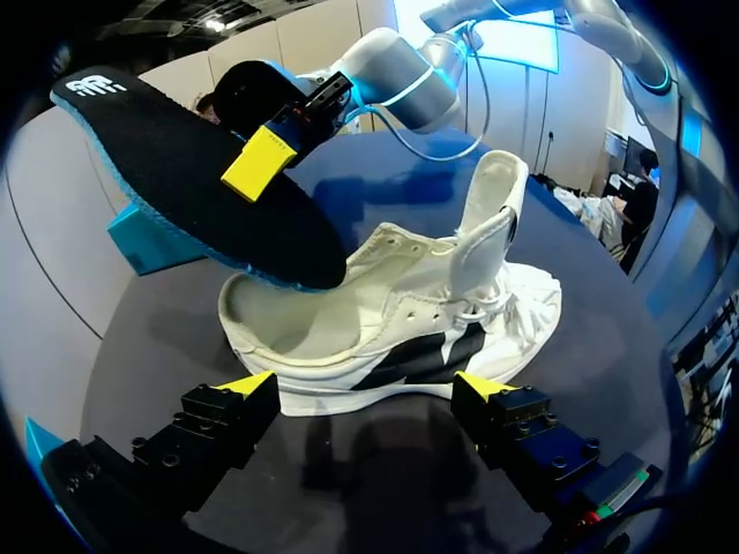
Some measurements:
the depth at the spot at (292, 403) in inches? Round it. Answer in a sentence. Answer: It's 7 inches away.
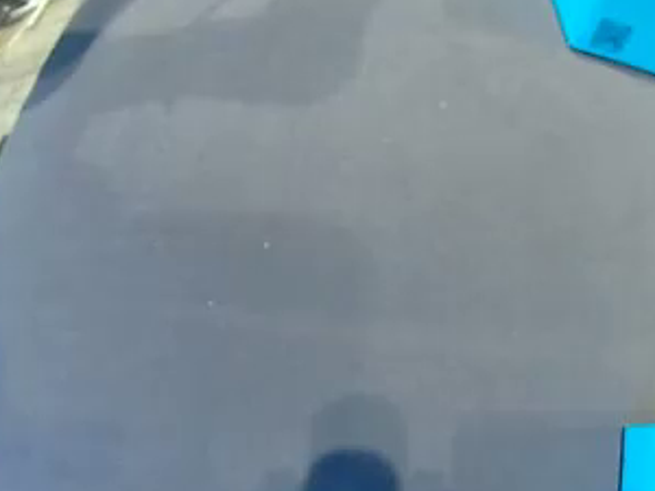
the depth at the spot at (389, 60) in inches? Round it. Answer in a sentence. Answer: It's 17 inches away.
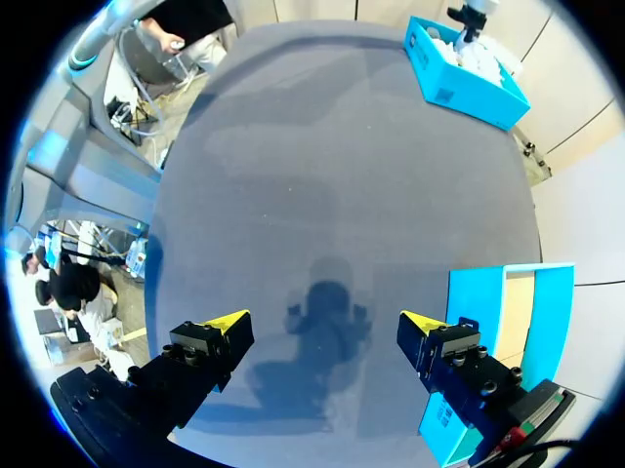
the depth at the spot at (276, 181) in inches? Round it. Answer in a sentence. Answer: It's 14 inches away.
